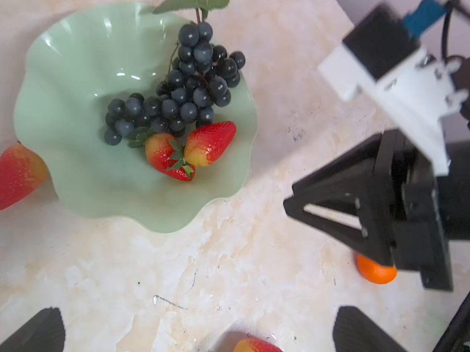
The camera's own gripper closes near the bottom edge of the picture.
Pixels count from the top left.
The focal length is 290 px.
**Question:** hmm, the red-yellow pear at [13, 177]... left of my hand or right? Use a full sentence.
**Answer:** Relative to the end effector, the red-yellow pear at [13, 177] falls on the left.

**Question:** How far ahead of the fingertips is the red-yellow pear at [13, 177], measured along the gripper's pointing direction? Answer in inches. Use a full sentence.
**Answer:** The gripper's remaining advance to be level with the red-yellow pear at [13, 177] is 6.2 inches.

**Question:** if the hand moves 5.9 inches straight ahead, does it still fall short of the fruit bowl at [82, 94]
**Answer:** Yes.

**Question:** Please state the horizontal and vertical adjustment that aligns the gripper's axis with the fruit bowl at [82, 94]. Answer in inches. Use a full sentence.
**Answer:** Pointing the fingers straight at the fruit bowl at [82, 94] calls for a shift of 4.6 inches to the left and 0.3 inches up.

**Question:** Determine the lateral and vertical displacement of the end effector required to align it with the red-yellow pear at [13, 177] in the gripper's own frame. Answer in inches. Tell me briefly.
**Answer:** Move 6.1 inches to the left and 1.4 inches down.

